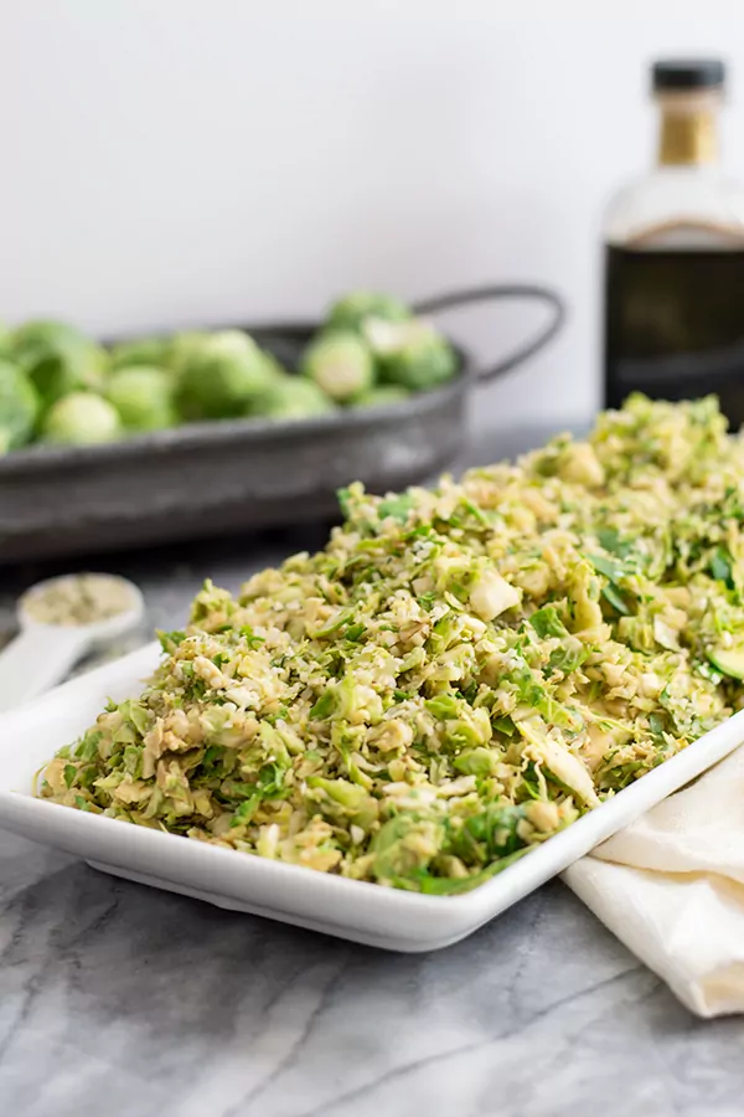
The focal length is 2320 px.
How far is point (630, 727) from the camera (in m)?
0.661
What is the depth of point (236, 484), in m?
0.849
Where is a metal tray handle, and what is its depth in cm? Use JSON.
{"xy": [495, 297], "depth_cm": 103.8}
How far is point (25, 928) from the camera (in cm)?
64.5
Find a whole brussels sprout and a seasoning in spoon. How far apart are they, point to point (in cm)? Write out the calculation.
Whole brussels sprout: at (221, 375), depth ≈ 89.2 cm
Seasoning in spoon: at (77, 600), depth ≈ 82.3 cm
Difference across the image ≈ 9.7 cm
Depth difference = 89.2 - 82.3 = 6.9 cm
Total distance = sqrt(difference across the image^2 + depth difference^2) = sqrt(9.7^2 + 6.9^2) = 11.9 cm
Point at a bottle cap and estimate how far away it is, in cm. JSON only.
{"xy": [688, 73], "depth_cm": 91.9}
